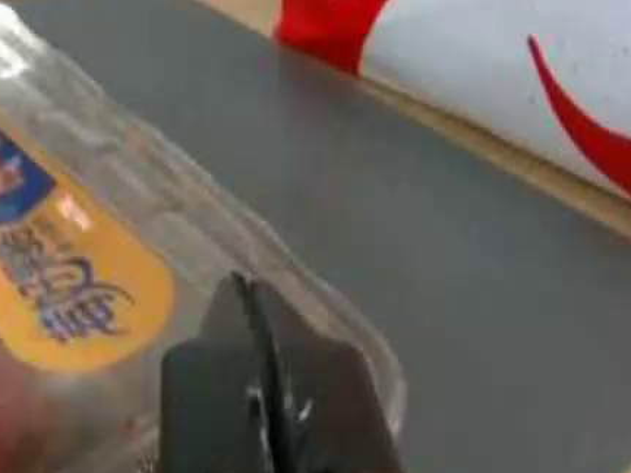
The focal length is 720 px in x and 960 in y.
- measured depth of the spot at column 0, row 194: 24.4 centimetres
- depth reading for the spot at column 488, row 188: 29.7 centimetres
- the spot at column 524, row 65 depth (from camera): 28.8 centimetres
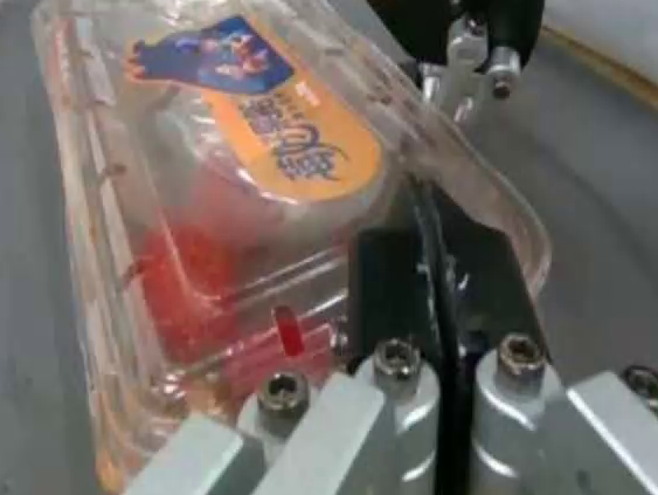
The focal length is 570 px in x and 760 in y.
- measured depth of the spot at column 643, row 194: 22.2 centimetres
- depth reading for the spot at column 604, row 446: 7.6 centimetres
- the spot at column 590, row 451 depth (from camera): 7.8 centimetres
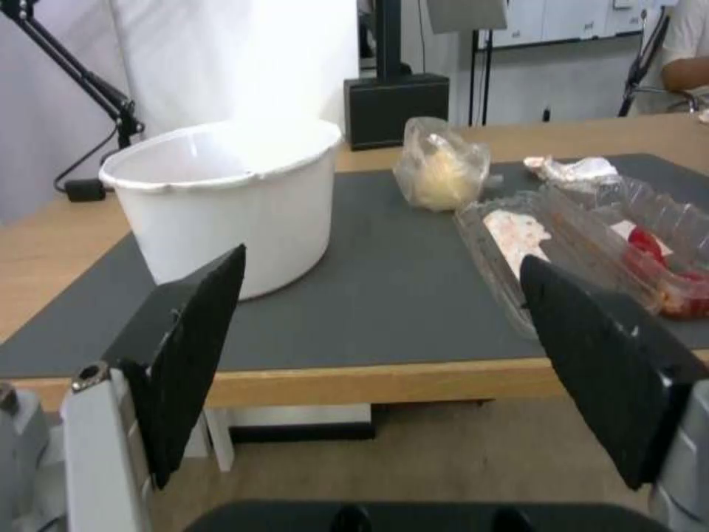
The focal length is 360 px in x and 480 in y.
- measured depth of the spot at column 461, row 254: 37.5 centimetres
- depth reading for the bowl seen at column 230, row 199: 28.7 centimetres
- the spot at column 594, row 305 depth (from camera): 8.6 centimetres
